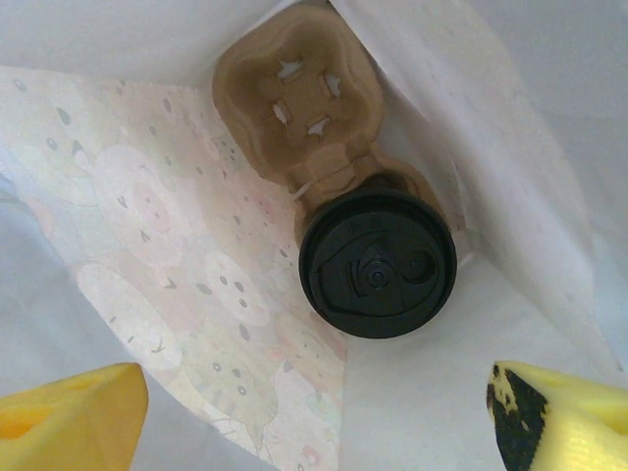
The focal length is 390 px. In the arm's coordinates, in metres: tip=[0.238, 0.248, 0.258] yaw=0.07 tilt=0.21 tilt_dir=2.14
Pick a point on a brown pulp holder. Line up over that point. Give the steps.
Brown pulp holder: pixel (304, 127)
Where the gripper would land: (336, 243)
Gap right in the image ≈ -0.030 m
Gap up in the image ≈ 0.060 m
Image right, in the arm's axes = (cos(yaw), sin(yaw)) = (cos(0.07), sin(0.07)) = (0.998, 0.070)
Image up, in the arm's axes = (-sin(yaw), cos(yaw)) = (-0.070, 0.998)
Move = gap right × image right + gap up × image up = -0.030 × (0.998, 0.070) + 0.060 × (-0.070, 0.998) = (-0.034, 0.058) m
Goal = tip + move = (0.238, 0.248) + (-0.034, 0.058) = (0.204, 0.306) m
Distance to move = √((-0.034)² + 0.058²) = 0.067 m
Already lined up (within 0.02 m)? 0.067 ≥ 0.02, so no
